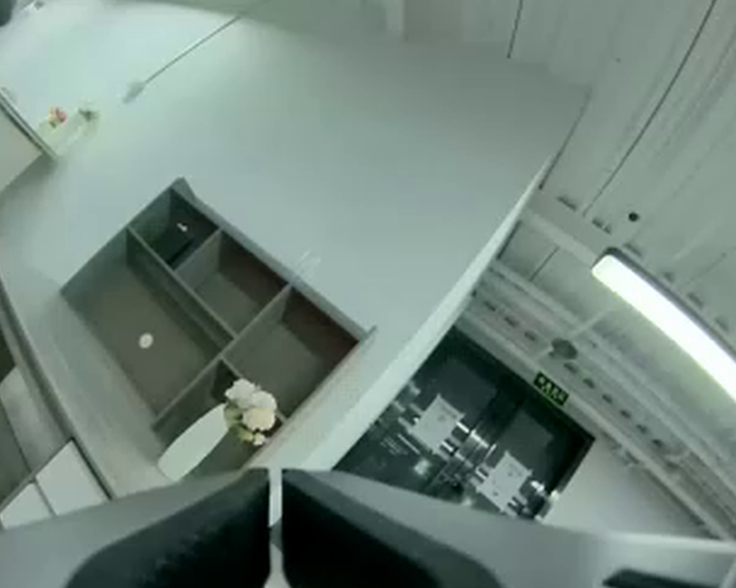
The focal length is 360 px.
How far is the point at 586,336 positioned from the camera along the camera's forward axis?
2539 millimetres

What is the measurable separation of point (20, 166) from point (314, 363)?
1563mm

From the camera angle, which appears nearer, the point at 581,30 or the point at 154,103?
the point at 581,30

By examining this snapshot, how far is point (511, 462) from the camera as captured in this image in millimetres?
3158

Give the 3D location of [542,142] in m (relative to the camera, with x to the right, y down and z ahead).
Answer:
(0.694, -0.577, 1.360)

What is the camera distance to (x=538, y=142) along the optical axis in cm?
136.0

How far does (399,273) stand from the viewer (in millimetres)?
1124

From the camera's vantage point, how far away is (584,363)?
280.2cm

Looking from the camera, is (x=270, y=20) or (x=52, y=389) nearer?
(x=52, y=389)

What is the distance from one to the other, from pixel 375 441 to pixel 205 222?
265.1 centimetres

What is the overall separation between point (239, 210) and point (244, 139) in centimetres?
37.1

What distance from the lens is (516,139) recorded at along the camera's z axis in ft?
4.460

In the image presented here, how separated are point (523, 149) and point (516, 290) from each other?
1.504m

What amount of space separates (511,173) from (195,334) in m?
1.210

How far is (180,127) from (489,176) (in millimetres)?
1321

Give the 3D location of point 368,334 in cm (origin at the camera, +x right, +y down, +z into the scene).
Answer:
(0.2, 9.9, 90.9)

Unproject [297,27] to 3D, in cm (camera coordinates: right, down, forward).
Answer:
(-32.6, -147.0, 173.6)

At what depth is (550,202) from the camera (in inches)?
79.30

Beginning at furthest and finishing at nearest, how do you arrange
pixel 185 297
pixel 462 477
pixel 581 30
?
pixel 462 477
pixel 581 30
pixel 185 297

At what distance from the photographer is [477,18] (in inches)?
60.18

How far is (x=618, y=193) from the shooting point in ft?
5.773

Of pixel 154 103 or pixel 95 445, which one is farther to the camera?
pixel 154 103

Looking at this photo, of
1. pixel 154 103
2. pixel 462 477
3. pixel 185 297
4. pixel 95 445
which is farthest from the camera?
pixel 462 477
